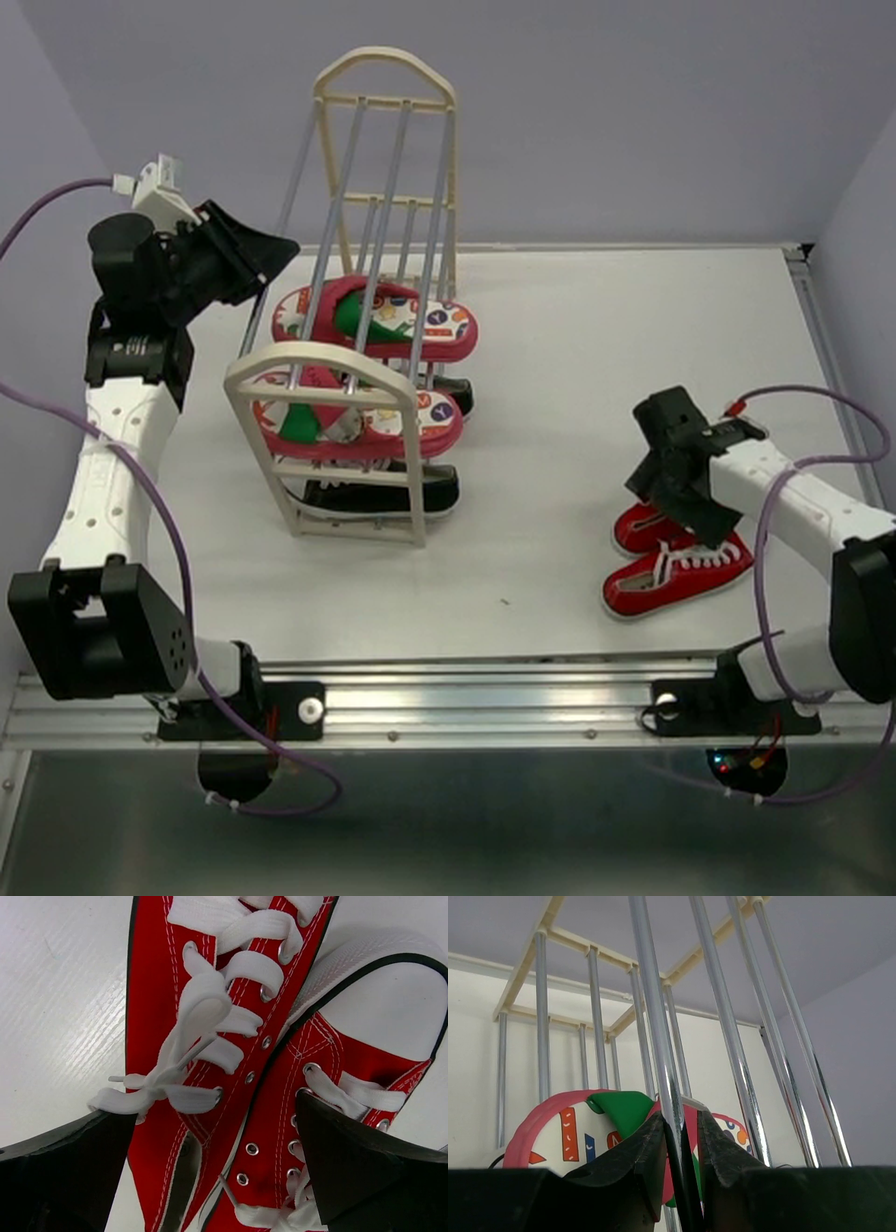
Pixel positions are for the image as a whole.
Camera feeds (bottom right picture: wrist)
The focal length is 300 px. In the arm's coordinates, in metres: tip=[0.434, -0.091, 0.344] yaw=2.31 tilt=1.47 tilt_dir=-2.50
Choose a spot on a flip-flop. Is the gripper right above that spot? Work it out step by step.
Flip-flop: pixel (562, 1131)
Where the gripper would land: (514, 1200)
Gap right in the picture ~ -0.025 m, ignoring height (the point only appears right of the landing spot because of the viewpoint)
Gap up in the picture ~ 0.017 m
Picture right, in the arm's axes = (cos(yaw), sin(yaw)) = (cos(2.31), sin(2.31)) = (-0.674, 0.739)
Picture up, in the arm's axes = (-sin(yaw), cos(yaw)) = (-0.739, -0.674)
Move = gap right * picture right + gap up * picture up = -0.025 * (-0.674, 0.739) + 0.017 * (-0.739, -0.674) = (0.004, -0.030) m
Goal = tip + move = (0.434, -0.091) + (0.004, -0.030) = (0.438, -0.121) m
Length of the move = sqrt(0.004**2 + (-0.030)**2) = 0.030 m
Lined up (within 0.02 m)? 0.030 >= 0.02, so no
